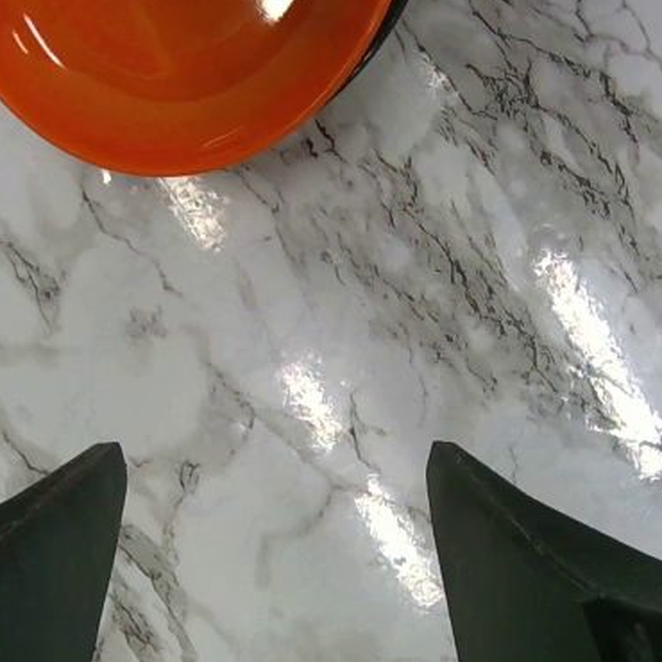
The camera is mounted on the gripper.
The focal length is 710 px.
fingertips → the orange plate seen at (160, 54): 14.7cm
